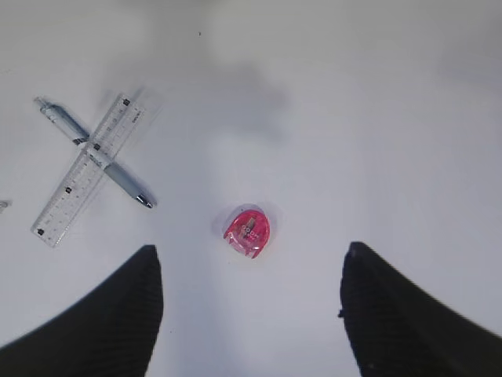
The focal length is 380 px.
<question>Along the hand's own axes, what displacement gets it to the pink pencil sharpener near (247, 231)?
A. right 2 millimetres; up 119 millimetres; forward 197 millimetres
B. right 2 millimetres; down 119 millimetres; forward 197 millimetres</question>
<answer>B.</answer>
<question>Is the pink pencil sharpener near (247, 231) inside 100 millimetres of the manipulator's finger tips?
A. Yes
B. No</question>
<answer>B.</answer>
